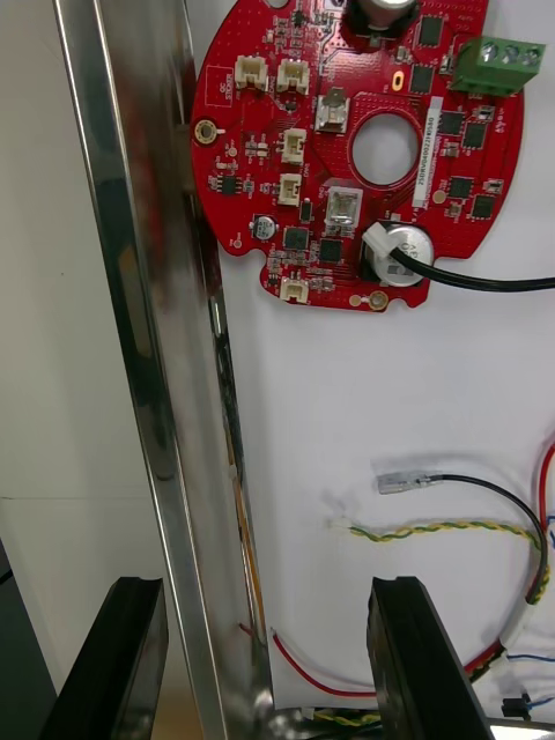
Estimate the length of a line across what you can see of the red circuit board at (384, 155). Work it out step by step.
True size ≈ 8.9 cm
Edges: (192, 155), (517, 155)
Size in pixels = 517 - 192 = 325 px
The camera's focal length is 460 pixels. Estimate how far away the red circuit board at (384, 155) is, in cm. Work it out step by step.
Depth = focal length × true size / size in pixels = 460 × 8.9 / 325 = 12.6 cm
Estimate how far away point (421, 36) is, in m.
0.11
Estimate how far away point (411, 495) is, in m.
0.16
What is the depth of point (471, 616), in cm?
17.8
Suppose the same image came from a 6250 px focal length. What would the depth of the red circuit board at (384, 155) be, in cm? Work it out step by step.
Depth = focal length × true size / size in pixels = 6250 × 8.9 / 325 = 171.2 cm
